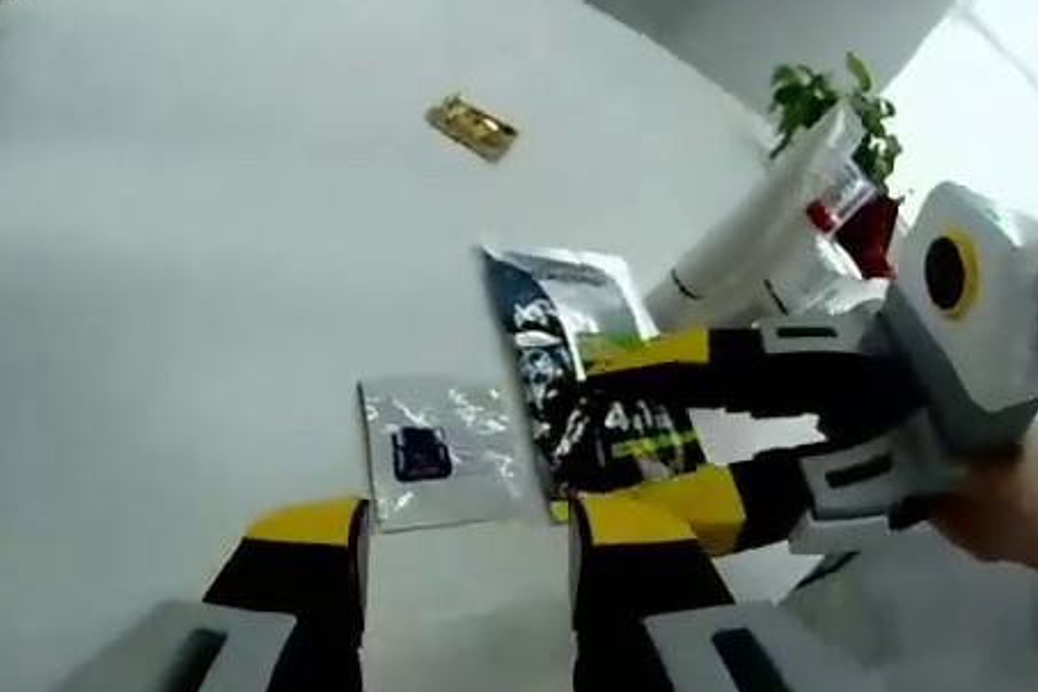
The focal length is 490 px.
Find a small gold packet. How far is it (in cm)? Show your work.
Location: (473, 127)
Edge pixels: (436, 105), (507, 148)
Apparent span = √((507 − 436)² + (148 − 105)²) = 83 px
True span ≈ 6.3 cm
Distance = focal length × true span / apparent span = 490 × 6.3 / 83 = 37.2 cm
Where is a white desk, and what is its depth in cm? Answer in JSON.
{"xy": [138, 189], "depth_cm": 19.1}
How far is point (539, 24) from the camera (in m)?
0.674
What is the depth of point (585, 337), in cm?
25.9
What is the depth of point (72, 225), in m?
0.161
